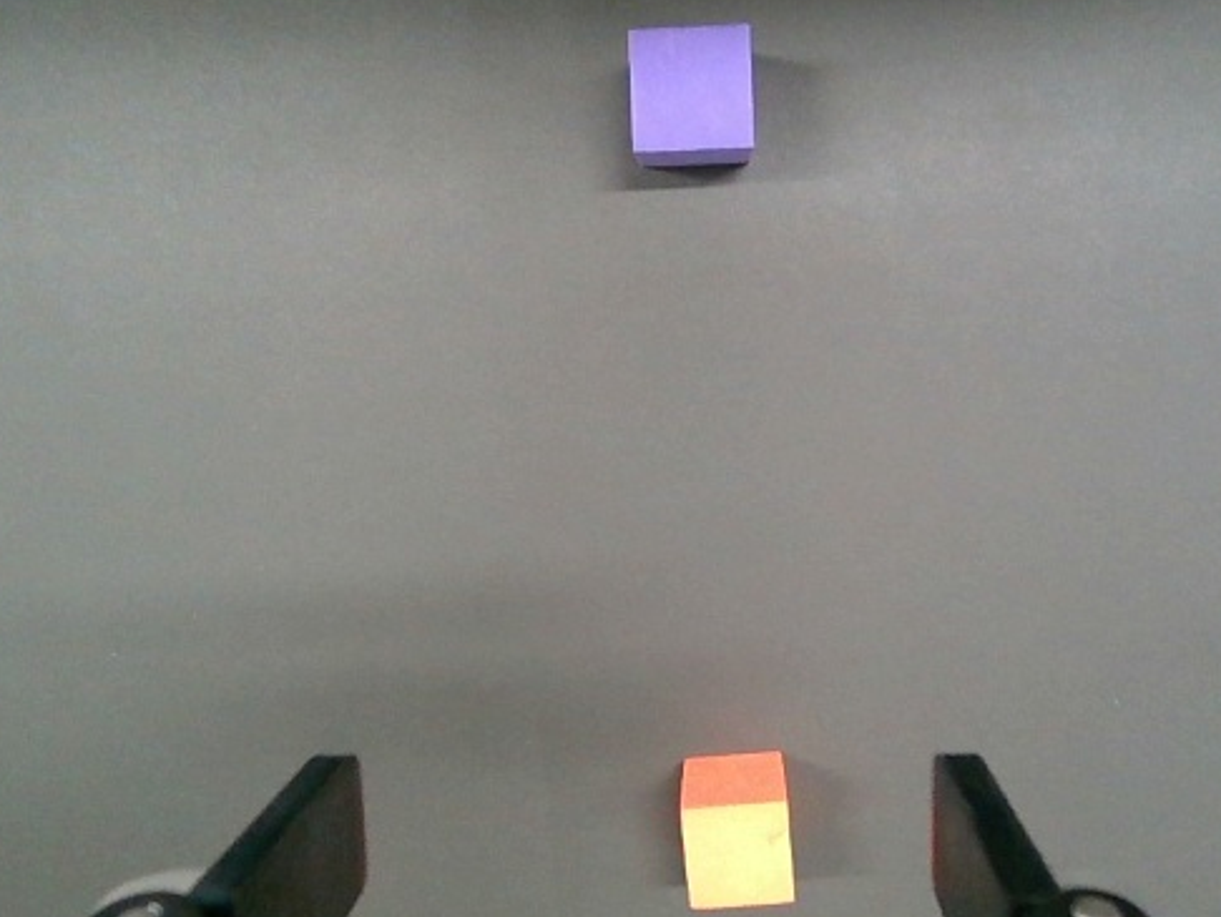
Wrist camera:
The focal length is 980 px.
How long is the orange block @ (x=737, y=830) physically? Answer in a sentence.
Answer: Physically, the orange block @ (x=737, y=830) is about 8.4 centimetres in length.
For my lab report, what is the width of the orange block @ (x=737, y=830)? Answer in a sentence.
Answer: Measured across, the orange block @ (x=737, y=830) comes to 6.0 centimetres.
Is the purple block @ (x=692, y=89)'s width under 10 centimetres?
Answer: Yes
